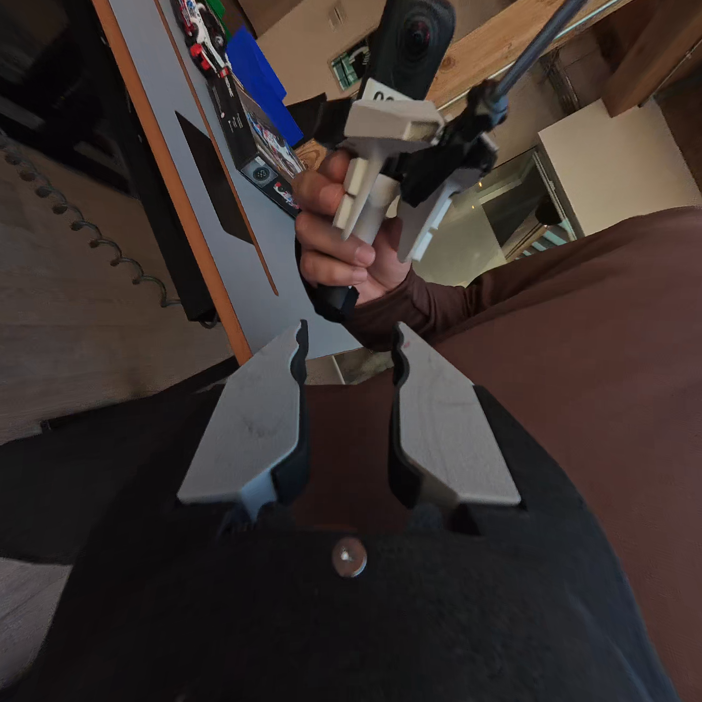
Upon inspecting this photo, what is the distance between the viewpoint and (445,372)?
0.098 meters

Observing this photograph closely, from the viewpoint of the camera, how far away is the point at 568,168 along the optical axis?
239.7cm

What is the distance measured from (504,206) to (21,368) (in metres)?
3.821

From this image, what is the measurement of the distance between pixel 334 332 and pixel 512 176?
10.346ft

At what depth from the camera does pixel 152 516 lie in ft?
0.193

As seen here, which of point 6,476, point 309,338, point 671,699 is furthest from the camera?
point 309,338

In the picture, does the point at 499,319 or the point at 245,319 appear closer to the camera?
the point at 499,319

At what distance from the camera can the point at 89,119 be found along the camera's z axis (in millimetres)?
1038

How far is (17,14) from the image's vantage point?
47.94 inches

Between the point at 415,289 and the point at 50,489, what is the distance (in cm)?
49.4

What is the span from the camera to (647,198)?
226.3 cm

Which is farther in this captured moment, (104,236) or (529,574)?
(104,236)

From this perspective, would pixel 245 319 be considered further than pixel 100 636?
Yes

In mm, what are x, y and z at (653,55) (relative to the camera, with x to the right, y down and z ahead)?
(1884, -1838, 1832)

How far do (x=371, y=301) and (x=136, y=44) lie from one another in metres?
0.680

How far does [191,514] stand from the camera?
6.0 centimetres

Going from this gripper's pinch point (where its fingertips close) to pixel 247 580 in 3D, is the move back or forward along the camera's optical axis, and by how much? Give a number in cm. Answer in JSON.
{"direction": "back", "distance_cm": 10.5}

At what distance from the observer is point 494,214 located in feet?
10.505

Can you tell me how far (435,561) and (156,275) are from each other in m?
1.604

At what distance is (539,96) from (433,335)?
3879 millimetres

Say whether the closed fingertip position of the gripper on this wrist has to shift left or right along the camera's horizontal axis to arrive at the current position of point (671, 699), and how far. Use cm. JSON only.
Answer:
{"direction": "right", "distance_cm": 4.4}

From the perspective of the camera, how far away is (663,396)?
0.650 feet

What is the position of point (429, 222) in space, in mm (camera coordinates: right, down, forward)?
(40, -66, 151)

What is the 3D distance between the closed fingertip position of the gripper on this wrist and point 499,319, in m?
0.214

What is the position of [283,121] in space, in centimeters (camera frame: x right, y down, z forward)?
(-25.3, -86.3, 110.6)

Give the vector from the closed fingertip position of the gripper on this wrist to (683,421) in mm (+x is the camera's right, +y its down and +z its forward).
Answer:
(210, 59, 34)

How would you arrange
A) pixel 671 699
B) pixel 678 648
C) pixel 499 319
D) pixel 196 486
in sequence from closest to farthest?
pixel 671 699 → pixel 196 486 → pixel 678 648 → pixel 499 319
